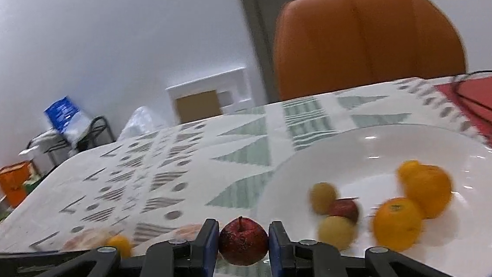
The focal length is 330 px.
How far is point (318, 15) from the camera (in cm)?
70.6
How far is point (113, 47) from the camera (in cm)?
171.5
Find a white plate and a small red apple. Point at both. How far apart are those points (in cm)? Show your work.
White plate: pixel (472, 238), depth ≈ 18.1 cm
Small red apple: pixel (242, 238), depth ≈ 12.2 cm
Difference across the image ≈ 16.1 cm
Depth difference = 18.1 - 12.2 = 5.9 cm
Distance = sqrt(difference across the image^2 + depth difference^2) = sqrt(16.1^2 + 5.9^2) = 17.1 cm
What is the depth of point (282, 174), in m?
0.281
